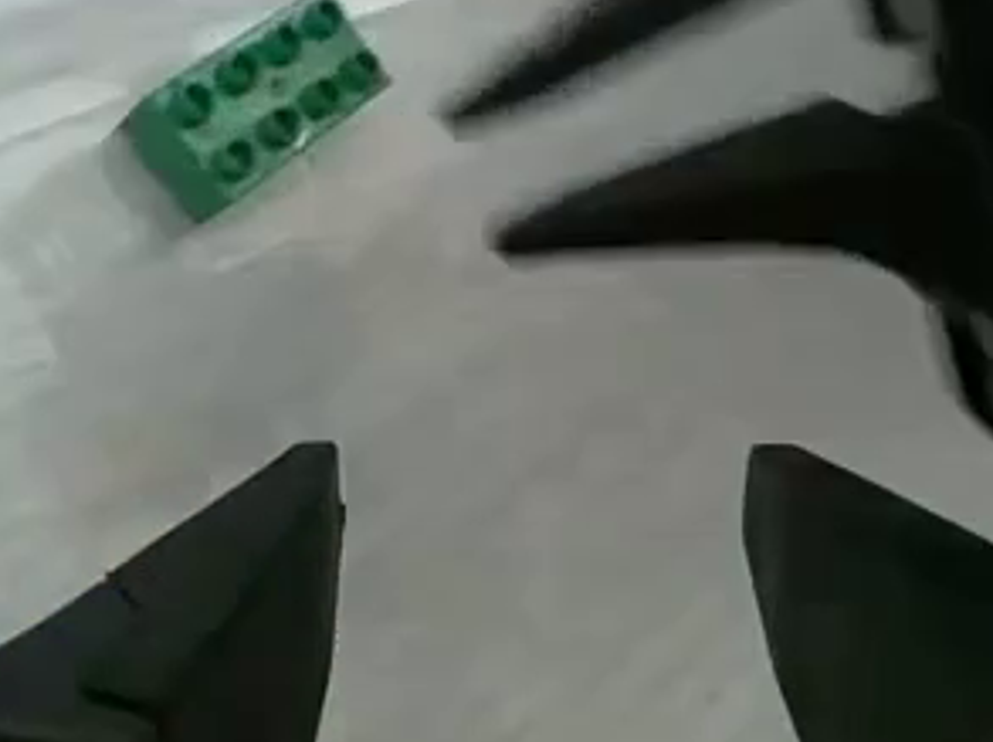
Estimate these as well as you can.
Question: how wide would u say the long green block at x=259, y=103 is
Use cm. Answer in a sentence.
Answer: To grasp the long green block at x=259, y=103, the gripper must open about 3.1 cm.

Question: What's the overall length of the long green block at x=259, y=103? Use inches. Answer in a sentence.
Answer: In the real world, the longest dimension of the long green block at x=259, y=103 is about 2.5 in.

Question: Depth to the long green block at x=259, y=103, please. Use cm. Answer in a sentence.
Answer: Measured from the camera, the long green block at x=259, y=103 is 26.9 cm away.

